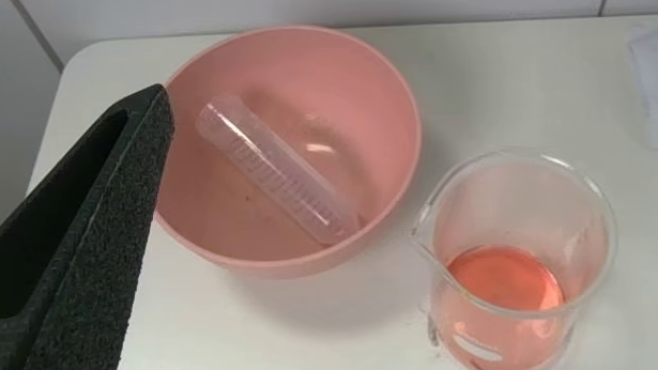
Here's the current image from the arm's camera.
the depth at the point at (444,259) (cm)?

38.1

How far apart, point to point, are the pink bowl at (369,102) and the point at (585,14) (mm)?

191

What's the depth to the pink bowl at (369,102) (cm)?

40.8

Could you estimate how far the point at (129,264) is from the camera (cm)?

10.2

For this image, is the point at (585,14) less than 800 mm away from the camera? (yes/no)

yes

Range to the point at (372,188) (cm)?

41.4

